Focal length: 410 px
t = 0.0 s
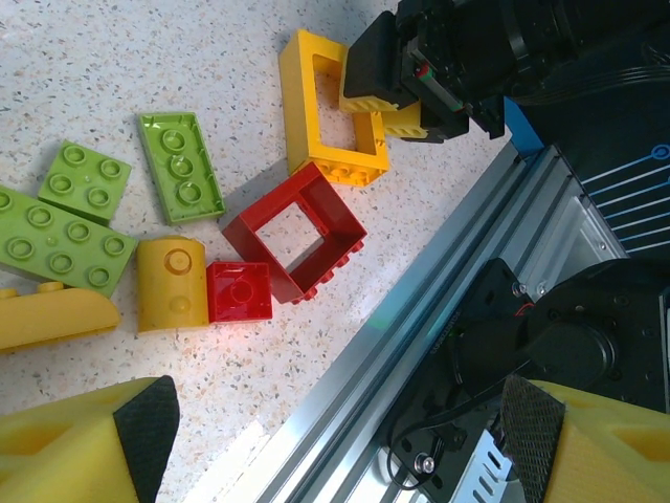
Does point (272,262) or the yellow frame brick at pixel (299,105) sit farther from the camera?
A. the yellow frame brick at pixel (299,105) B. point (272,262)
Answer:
A
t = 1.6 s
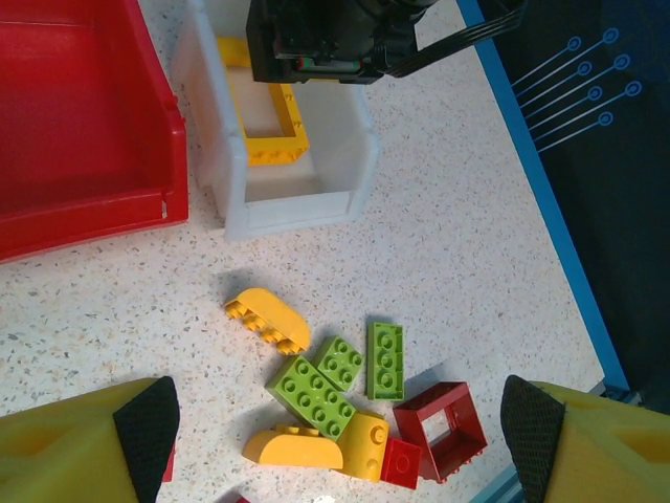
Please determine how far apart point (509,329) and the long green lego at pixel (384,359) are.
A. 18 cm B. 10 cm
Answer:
A
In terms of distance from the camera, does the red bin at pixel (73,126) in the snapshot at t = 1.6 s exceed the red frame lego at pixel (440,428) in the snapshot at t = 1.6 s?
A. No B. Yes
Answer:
A
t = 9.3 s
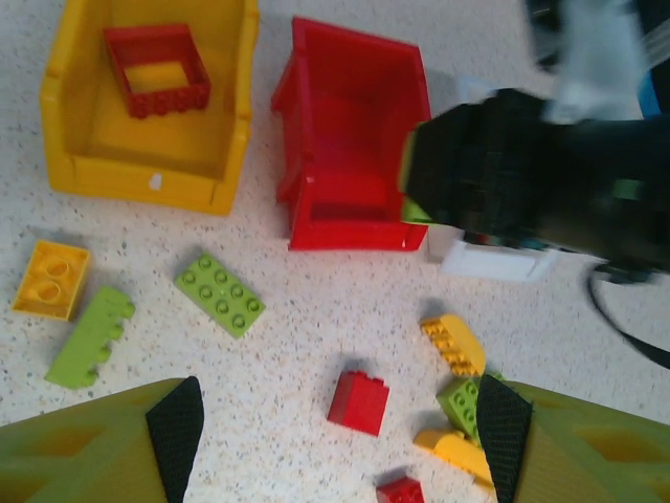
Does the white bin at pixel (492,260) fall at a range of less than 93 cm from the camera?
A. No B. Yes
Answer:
B
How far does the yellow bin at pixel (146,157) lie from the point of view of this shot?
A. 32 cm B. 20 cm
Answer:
A
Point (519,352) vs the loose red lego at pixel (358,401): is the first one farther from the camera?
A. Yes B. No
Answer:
A
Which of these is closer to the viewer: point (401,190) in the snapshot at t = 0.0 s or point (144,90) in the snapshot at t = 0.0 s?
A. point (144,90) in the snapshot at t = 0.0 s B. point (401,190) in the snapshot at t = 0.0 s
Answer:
A
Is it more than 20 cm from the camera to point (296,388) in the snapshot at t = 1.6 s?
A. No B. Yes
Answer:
B
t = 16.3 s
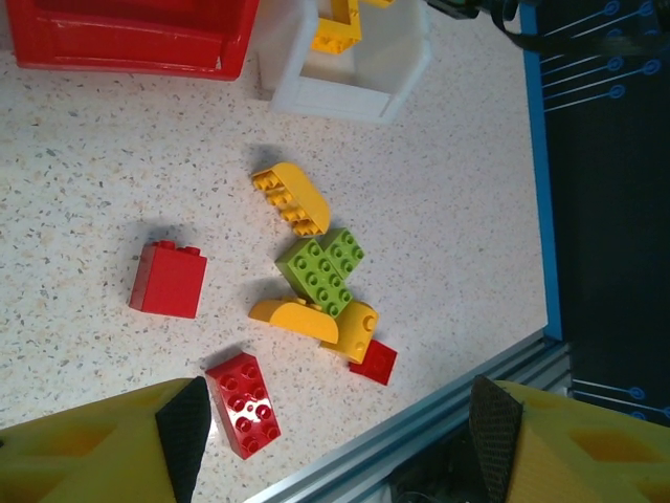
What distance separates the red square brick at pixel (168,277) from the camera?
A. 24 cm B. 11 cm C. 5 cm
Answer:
A
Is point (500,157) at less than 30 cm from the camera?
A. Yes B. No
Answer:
B
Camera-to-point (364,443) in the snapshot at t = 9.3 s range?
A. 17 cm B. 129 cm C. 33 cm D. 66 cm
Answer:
C
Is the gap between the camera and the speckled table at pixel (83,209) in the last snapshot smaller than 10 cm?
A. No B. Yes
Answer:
A
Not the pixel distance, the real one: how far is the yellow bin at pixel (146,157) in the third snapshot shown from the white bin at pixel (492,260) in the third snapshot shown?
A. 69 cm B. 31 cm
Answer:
B
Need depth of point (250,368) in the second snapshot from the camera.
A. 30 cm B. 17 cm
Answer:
A
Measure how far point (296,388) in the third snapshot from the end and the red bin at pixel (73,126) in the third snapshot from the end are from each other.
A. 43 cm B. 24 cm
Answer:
B
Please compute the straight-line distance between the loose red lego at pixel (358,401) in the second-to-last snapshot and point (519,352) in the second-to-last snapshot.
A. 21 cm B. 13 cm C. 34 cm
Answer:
A
